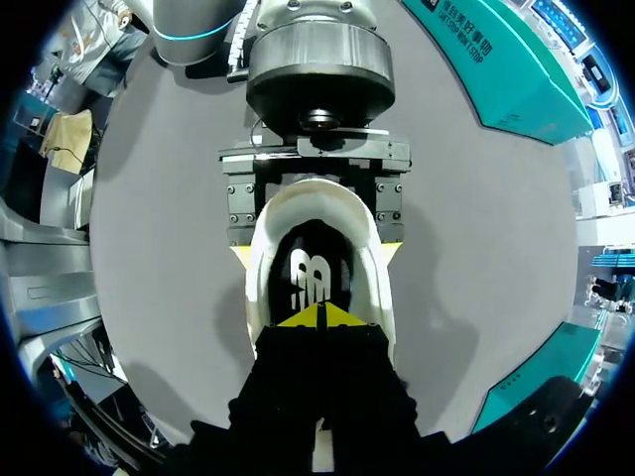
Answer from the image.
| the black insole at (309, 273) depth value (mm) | 144 |
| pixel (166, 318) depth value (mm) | 179 |
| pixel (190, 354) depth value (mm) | 177 |
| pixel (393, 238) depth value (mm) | 145 |
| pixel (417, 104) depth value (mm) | 201 |
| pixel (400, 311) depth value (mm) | 186 |
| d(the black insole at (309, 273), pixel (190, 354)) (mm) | 188 |
